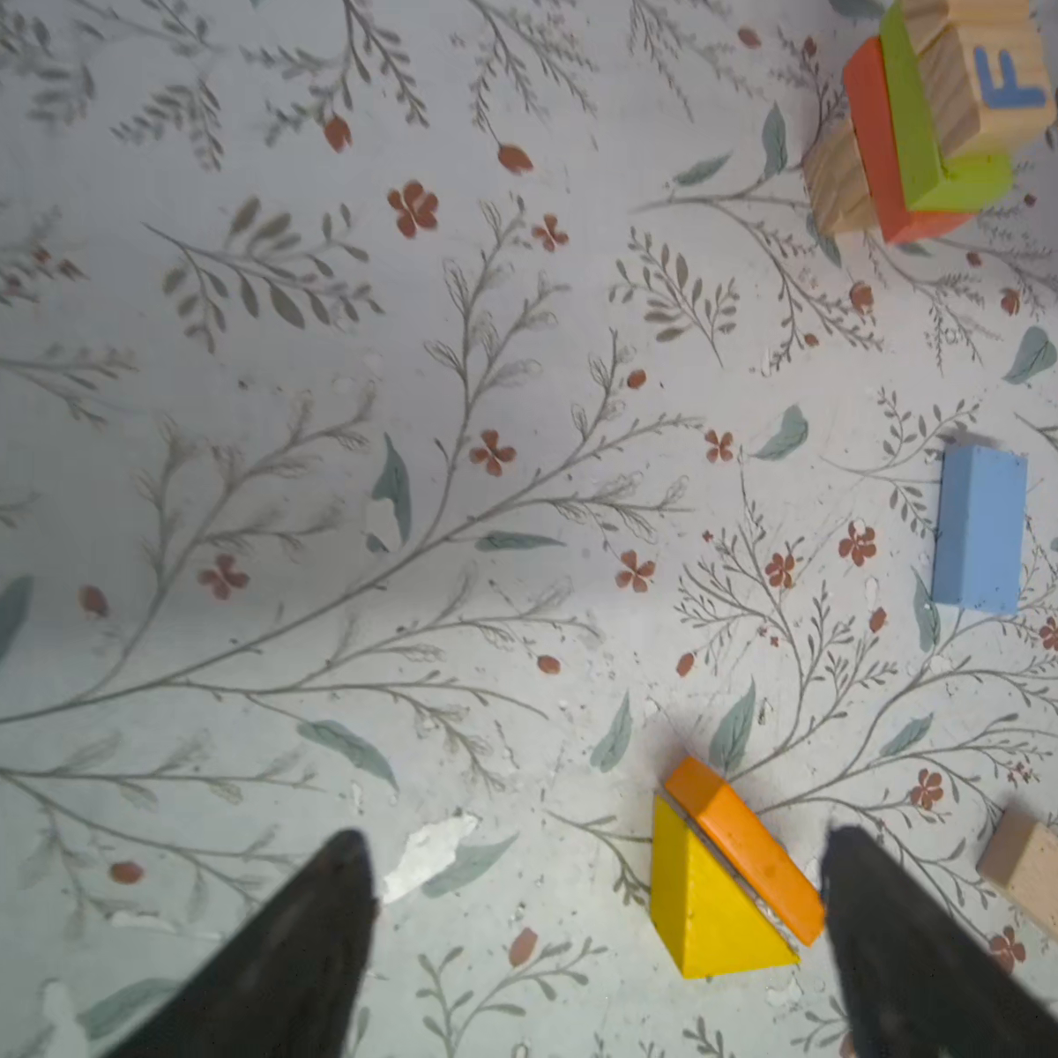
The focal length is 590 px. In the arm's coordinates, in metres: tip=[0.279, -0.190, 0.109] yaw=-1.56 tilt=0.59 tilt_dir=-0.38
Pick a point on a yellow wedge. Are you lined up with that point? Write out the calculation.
Yellow wedge: pixel (701, 905)
Where the gripper would land: (520, 712)
Offset right in the image ~ 0.052 m
Offset up in the image ~ -0.051 m
Image right, in the arm's axes = (cos(yaw), sin(yaw)) = (cos(-1.56), sin(-1.56)) = (0.011, -1.000)
Image up, in the arm's axes = (-sin(yaw), cos(yaw)) = (1.000, 0.011)
Move = offset right * image right + offset up * image up = 0.052 * (0.011, -1.000) + (-0.051) * (1.000, 0.011) = (-0.050, -0.053) m
Target = tip + move = (0.279, -0.190) + (-0.050, -0.053) = (0.229, -0.243) m
Length of the move = sqrt((-0.050)**2 + (-0.053)**2) = 0.073 m
Lined up (within 0.02 m)? 0.073 >= 0.02, so no
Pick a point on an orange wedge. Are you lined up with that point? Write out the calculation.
Orange wedge: pixel (749, 848)
Where the gripper would land: (520, 712)
Offset right in the image ~ 0.070 m
Offset up in the image ~ -0.038 m
Image right, in the arm's axes = (cos(yaw), sin(yaw)) = (cos(-1.56), sin(-1.56)) = (0.011, -1.000)
Image up, in the arm's axes = (-sin(yaw), cos(yaw)) = (1.000, 0.011)
Move = offset right * image right + offset up * image up = 0.070 * (0.011, -1.000) + (-0.038) * (1.000, 0.011) = (-0.037, -0.070) m
Target = tip + move = (0.279, -0.190) + (-0.037, -0.070) = (0.242, -0.260) m
Length of the move = sqrt((-0.037)**2 + (-0.070)**2) = 0.079 m
Lined up (within 0.02 m)? 0.079 >= 0.02, so no
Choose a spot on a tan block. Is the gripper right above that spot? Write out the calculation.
Tan block: pixel (1049, 888)
Where the gripper would land: (520, 712)
Offset right in the image ~ 0.208 m
Offset up in the image ~ -0.073 m
Image right, in the arm's axes = (cos(yaw), sin(yaw)) = (cos(-1.56), sin(-1.56)) = (0.011, -1.000)
Image up, in the arm's axes = (-sin(yaw), cos(yaw)) = (1.000, 0.011)
Move = offset right * image right + offset up * image up = 0.208 * (0.011, -1.000) + (-0.073) * (1.000, 0.011) = (-0.071, -0.209) m
Target = tip + move = (0.279, -0.190) + (-0.071, -0.209) = (0.208, -0.399) m
Length of the move = sqrt((-0.071)**2 + (-0.209)**2) = 0.221 m
Lined up (within 0.02 m)? 0.221 >= 0.02, so no
